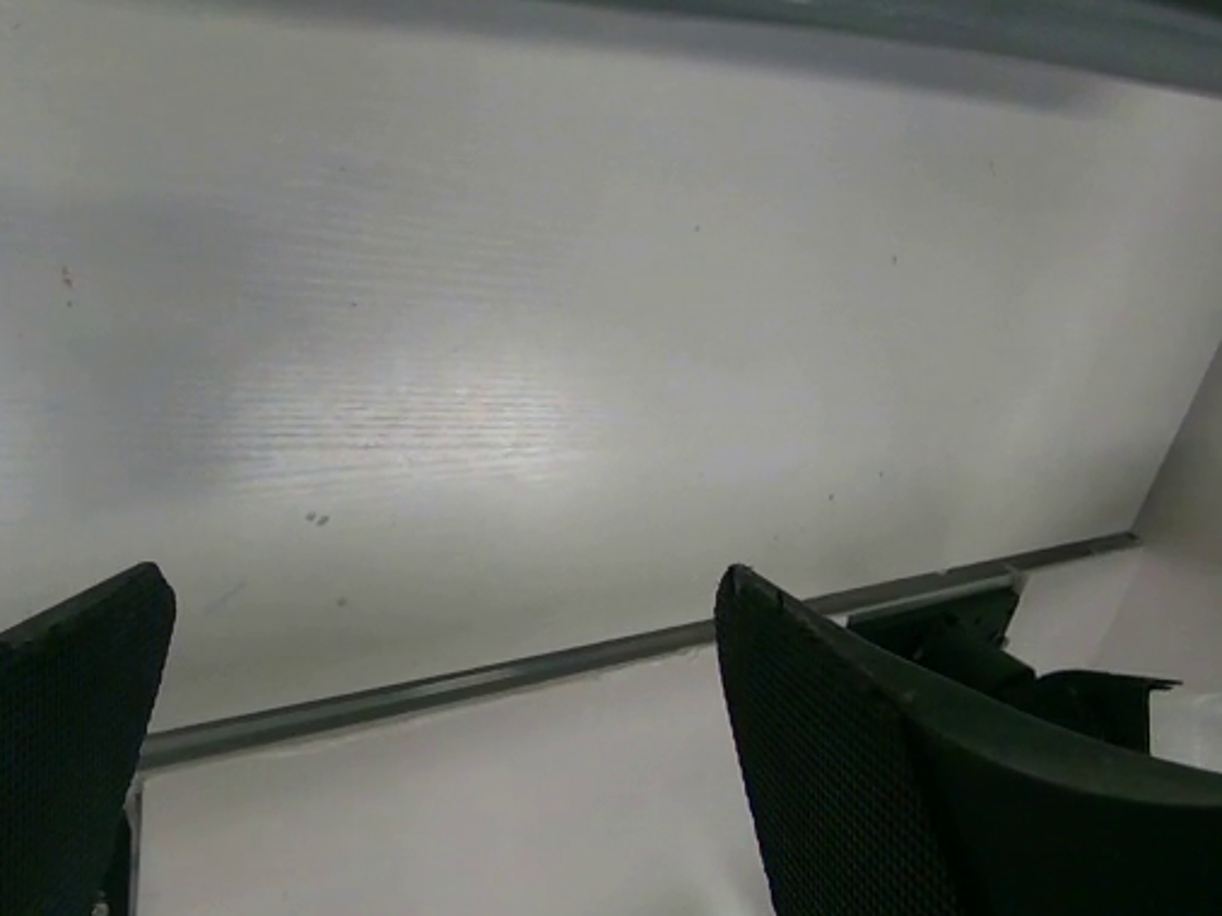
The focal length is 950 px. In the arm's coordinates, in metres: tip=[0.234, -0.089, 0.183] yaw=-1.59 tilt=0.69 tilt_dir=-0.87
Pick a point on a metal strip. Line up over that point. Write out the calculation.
Metal strip: pixel (220, 738)
Spot straight below the gripper: (155, 310)
Gap right in the picture ≈ 0.001 m
Gap up in the picture ≈ -0.170 m
Picture right, in the arm's axes = (cos(yaw), sin(yaw)) = (cos(-1.59), sin(-1.59)) = (-0.019, -1.000)
Picture up, in the arm's axes = (-sin(yaw), cos(yaw)) = (1.000, -0.019)
Move = gap right × picture right + gap up × picture up = 0.001 × (-0.019, -1.000) + (-0.170) × (1.000, -0.019) = (-0.170, 0.002) m
Goal = tip + move = (0.234, -0.089) + (-0.170, 0.002) = (0.064, -0.087) m
Distance to move = √((-0.170)² + 0.002²) = 0.170 m
Already lined up (within 0.02 m)? 0.170 ≥ 0.02, so no
